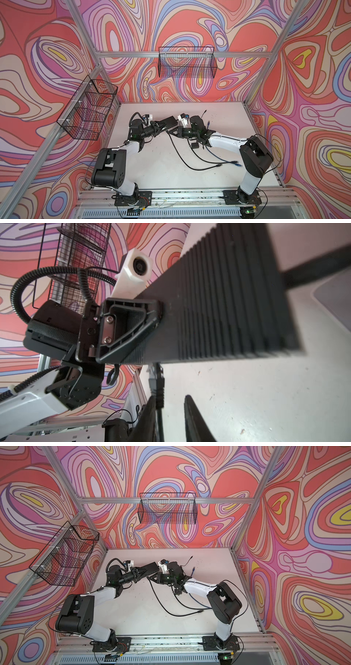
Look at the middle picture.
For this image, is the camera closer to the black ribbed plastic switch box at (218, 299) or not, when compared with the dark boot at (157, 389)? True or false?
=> True
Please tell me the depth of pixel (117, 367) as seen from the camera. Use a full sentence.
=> Pixel (117, 367) lies at roughly 18.9 centimetres from the camera.
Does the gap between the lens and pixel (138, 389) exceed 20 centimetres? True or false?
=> True
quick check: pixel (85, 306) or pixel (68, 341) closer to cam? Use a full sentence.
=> Of pixel (85, 306) and pixel (68, 341), the shallower in depth is pixel (85, 306).
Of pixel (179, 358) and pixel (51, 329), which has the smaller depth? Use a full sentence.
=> Comparing pixel (179, 358) and pixel (51, 329), the smaller distance from the camera belongs to pixel (179, 358).
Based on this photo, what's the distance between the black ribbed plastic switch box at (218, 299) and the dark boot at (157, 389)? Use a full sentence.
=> The Euclidean distance from the black ribbed plastic switch box at (218, 299) to the dark boot at (157, 389) measures 7.7 centimetres.
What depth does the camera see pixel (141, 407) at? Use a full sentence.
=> The range from the camera to pixel (141, 407) is 49.8 centimetres.
